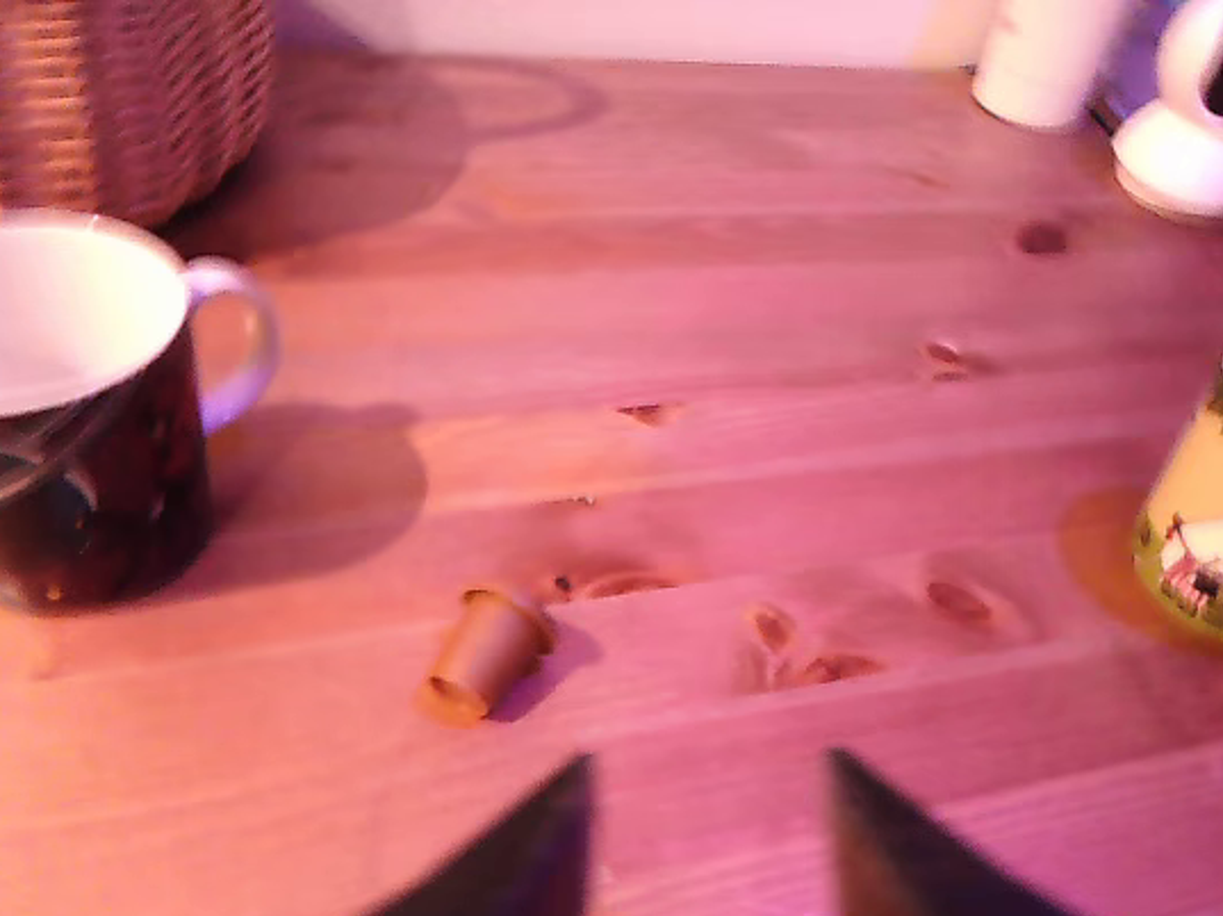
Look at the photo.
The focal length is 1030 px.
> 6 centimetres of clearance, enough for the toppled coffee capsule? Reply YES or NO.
YES
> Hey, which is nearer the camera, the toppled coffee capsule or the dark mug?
the dark mug
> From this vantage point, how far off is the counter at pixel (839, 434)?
39.2 centimetres
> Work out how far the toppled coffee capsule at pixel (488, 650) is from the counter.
17.5 centimetres
